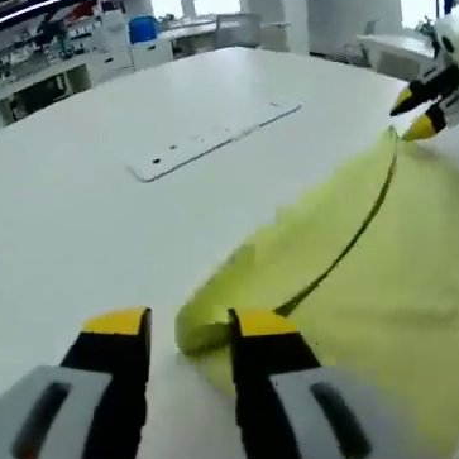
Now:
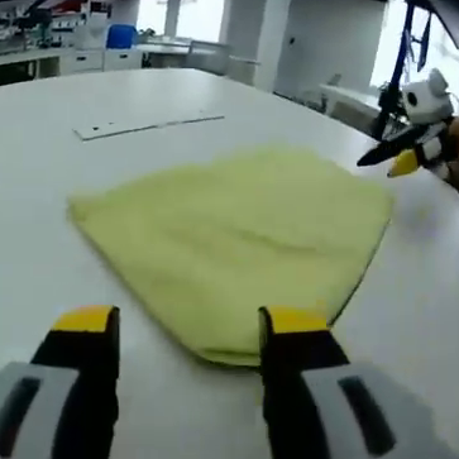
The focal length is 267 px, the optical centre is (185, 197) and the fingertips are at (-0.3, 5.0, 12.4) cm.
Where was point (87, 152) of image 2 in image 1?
[150, 190]
